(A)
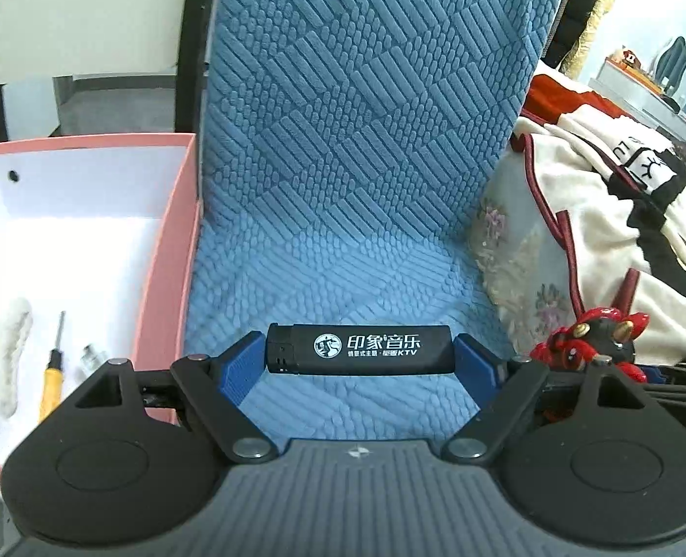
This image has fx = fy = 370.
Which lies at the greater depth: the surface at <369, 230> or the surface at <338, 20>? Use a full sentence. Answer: Given the surface at <369, 230> and the surface at <338, 20>, the farther one from the lens is the surface at <369, 230>.
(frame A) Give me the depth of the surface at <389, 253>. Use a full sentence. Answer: The distance from the camera to the surface at <389, 253> is 46.0 centimetres.
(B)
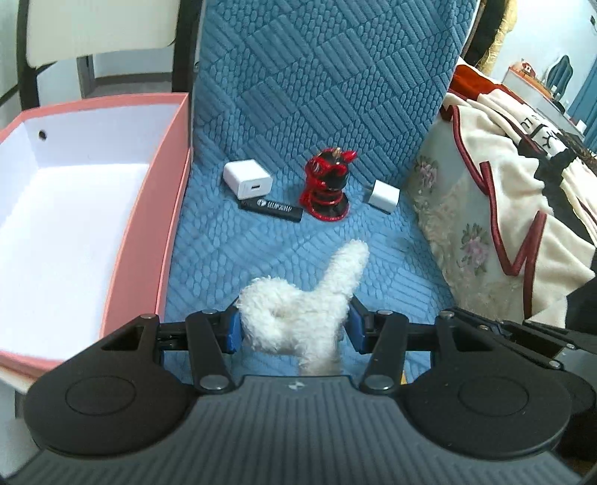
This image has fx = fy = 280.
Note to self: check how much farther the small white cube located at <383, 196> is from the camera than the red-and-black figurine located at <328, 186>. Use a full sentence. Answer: The difference in camera distance, the small white cube located at <383, 196> minus the red-and-black figurine located at <328, 186>, is 5.6 centimetres.
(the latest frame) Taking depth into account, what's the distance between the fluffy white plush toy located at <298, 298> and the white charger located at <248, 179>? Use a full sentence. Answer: The real-world distance between the fluffy white plush toy located at <298, 298> and the white charger located at <248, 179> is approximately 24.5 centimetres.
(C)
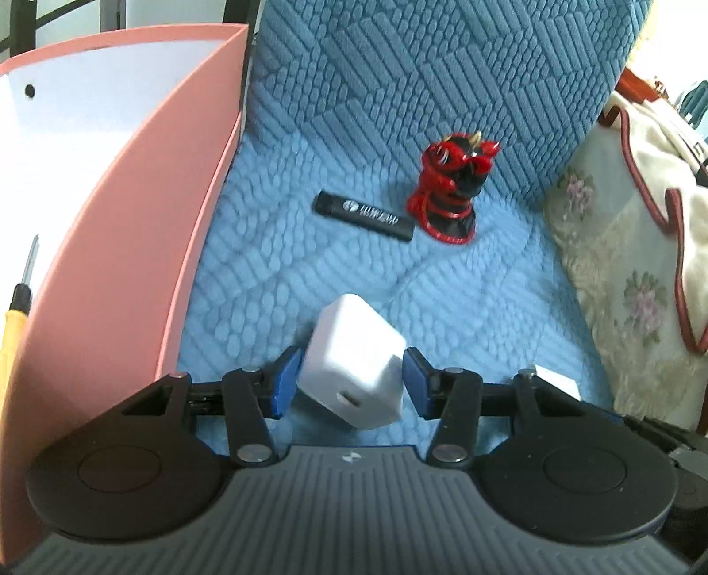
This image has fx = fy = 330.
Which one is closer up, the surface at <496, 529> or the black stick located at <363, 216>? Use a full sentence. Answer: Of the surface at <496, 529> and the black stick located at <363, 216>, the lower depth value goes to the surface at <496, 529>.
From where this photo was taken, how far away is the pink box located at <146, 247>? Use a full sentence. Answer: The pink box located at <146, 247> sits 11.2 centimetres from the camera.
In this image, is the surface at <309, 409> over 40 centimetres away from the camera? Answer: no
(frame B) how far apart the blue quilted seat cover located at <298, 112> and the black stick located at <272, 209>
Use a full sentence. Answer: distance from the blue quilted seat cover located at <298, 112> to the black stick located at <272, 209> is roughly 13.9 centimetres
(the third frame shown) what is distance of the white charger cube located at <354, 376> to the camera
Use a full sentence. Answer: The white charger cube located at <354, 376> appears at a camera distance of 12.9 centimetres.
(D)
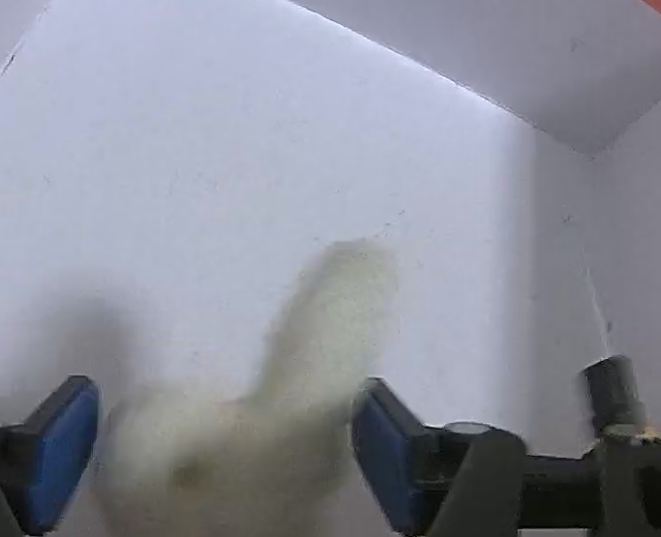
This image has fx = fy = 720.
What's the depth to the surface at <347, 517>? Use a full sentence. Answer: The surface at <347, 517> has a depth from the camera of 22.8 centimetres.
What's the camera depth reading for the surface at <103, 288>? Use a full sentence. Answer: From the look of it, the surface at <103, 288> is 23.7 centimetres from the camera.
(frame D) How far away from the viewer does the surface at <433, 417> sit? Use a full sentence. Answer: The distance between the lens and the surface at <433, 417> is 27.7 centimetres.
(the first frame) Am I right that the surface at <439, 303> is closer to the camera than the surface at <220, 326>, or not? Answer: no
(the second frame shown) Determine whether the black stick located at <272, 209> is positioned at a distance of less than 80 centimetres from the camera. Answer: yes
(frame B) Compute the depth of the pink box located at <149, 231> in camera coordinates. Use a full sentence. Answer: The estimated depth of the pink box located at <149, 231> from the camera is 20.4 centimetres.
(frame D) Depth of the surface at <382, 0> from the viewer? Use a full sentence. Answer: The camera sees the surface at <382, 0> at a depth of 33.2 centimetres.
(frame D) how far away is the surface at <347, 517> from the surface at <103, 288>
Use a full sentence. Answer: The distance of the surface at <103, 288> from the surface at <347, 517> is about 11.3 centimetres.
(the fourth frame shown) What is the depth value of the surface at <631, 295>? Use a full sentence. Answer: From the look of it, the surface at <631, 295> is 33.6 centimetres from the camera.
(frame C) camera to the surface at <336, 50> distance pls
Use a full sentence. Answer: In camera coordinates, the surface at <336, 50> has a depth of 23.1 centimetres.
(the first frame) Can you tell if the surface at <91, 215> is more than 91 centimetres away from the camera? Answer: no
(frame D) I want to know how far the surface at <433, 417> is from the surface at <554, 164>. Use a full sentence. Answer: The 3D distance between the surface at <433, 417> and the surface at <554, 164> comes to 17.3 centimetres.
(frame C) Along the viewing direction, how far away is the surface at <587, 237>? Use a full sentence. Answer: The estimated depth of the surface at <587, 237> from the camera is 29.5 centimetres.
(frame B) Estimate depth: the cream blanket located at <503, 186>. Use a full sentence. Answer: The depth at the cream blanket located at <503, 186> is 27.0 centimetres.
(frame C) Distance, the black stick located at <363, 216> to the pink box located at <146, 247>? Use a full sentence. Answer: Measured in 3D, the distance from the black stick located at <363, 216> to the pink box located at <146, 247> is 17.8 centimetres.
